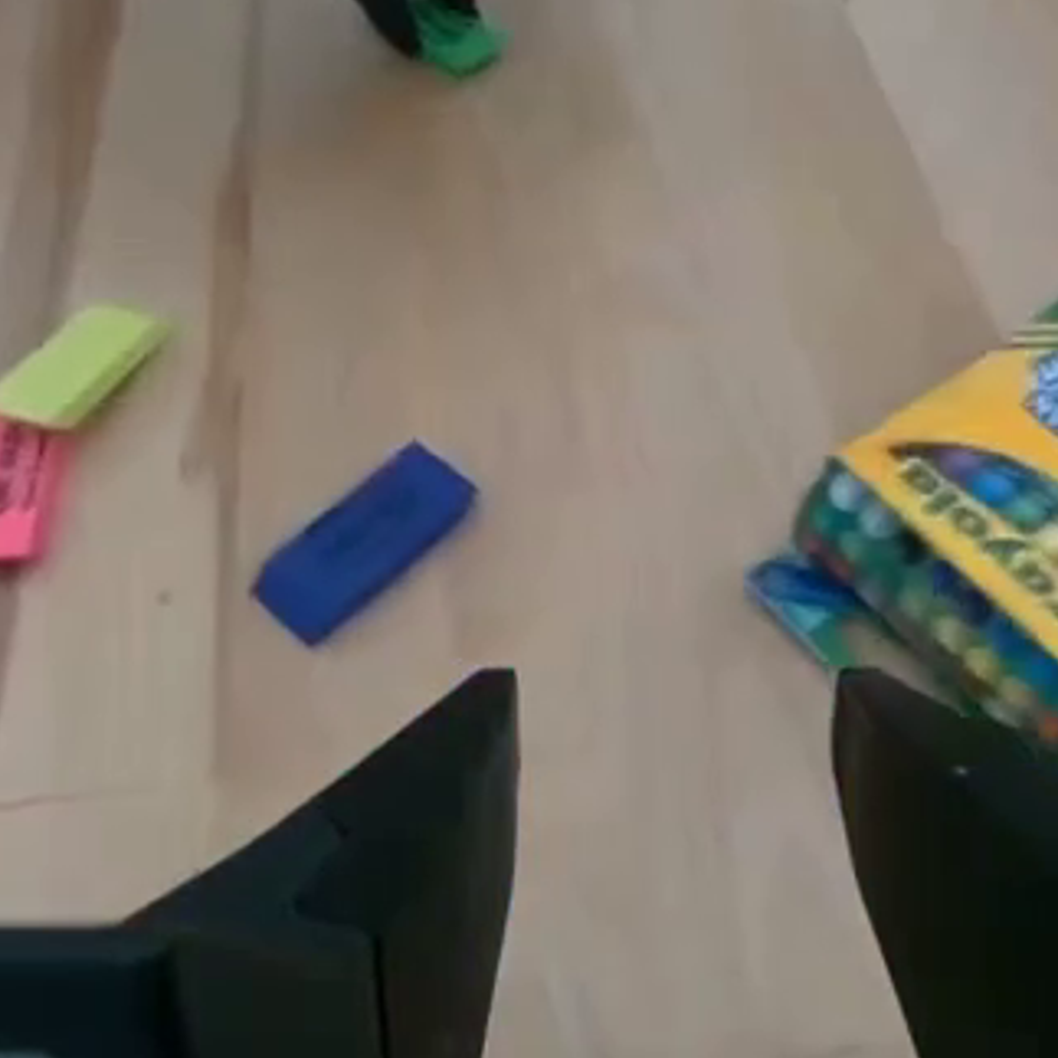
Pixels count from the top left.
What's the biggest dimension of the eraser at (x=339, y=565), in centimeters? Digits only.
=> 5.0
Distance of the eraser at (x=339, y=565) from the lens, in centimeters? Digits only.
=> 22.8
